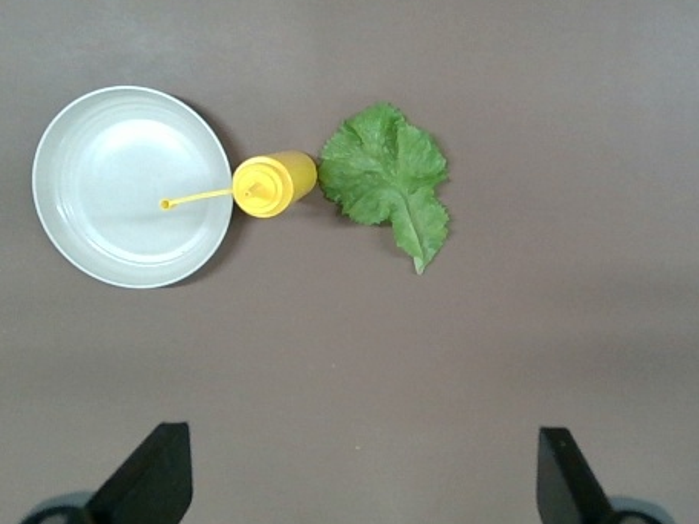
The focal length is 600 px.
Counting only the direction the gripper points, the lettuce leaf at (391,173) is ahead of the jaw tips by 430 mm.
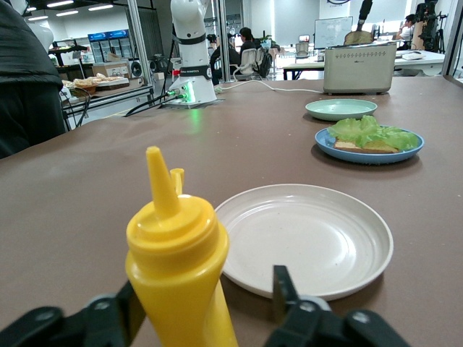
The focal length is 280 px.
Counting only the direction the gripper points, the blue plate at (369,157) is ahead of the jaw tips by 322 mm.
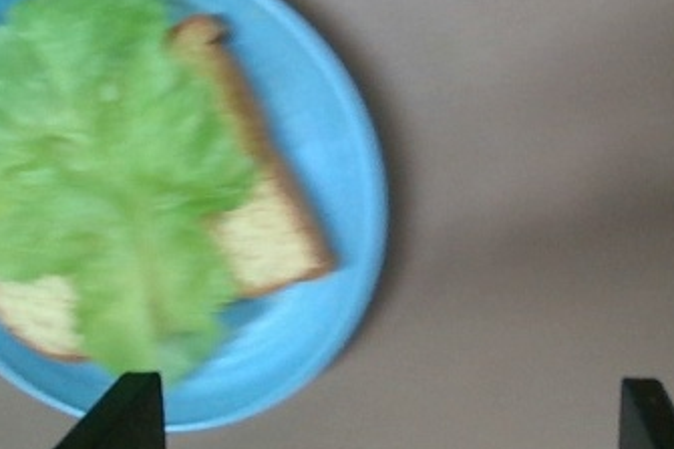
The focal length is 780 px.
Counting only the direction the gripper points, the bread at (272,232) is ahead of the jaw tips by 144 mm.
